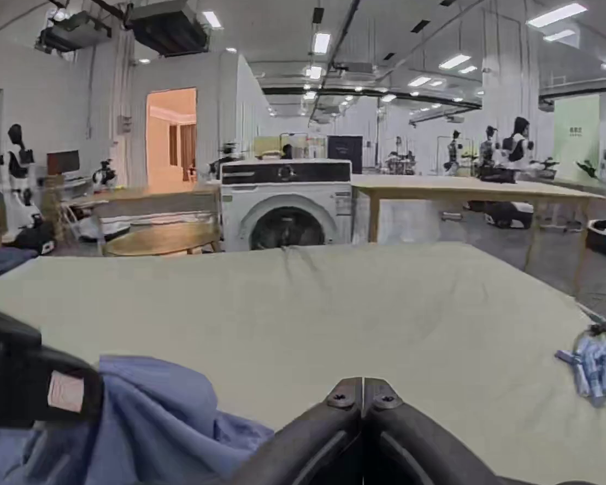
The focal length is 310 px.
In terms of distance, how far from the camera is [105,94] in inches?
190.16

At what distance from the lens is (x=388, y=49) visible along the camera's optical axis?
320.05 inches

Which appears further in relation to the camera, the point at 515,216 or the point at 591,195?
the point at 515,216

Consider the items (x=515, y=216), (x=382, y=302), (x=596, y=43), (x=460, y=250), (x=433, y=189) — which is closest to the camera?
(x=382, y=302)

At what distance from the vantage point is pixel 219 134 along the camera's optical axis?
5.908 metres

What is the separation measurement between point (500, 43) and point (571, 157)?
10.277ft

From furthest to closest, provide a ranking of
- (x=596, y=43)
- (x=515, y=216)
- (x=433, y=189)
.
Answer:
(x=596, y=43), (x=515, y=216), (x=433, y=189)

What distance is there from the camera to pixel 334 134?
782.8 cm

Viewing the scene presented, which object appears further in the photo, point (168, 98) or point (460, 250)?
point (168, 98)

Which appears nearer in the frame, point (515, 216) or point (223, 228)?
point (223, 228)

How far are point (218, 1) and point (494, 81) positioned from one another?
269.74 inches

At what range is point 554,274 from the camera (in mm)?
1983

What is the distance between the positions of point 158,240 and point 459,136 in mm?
6372

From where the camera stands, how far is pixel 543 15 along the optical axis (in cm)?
287.9

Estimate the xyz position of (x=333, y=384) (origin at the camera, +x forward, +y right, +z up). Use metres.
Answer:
(0.380, 0.035, -0.187)

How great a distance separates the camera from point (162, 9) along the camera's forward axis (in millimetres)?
3860

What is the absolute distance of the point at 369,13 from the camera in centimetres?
703.8

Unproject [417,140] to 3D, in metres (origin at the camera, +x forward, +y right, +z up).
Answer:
(7.496, 2.945, 2.718)

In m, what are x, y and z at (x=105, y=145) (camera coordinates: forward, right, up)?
(5.076, -3.829, 1.796)

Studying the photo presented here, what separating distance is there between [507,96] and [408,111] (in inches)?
114.37

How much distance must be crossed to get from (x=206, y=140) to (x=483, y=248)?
535.0 centimetres

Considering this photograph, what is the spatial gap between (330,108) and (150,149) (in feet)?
15.311

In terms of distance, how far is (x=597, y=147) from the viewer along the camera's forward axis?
278.2cm
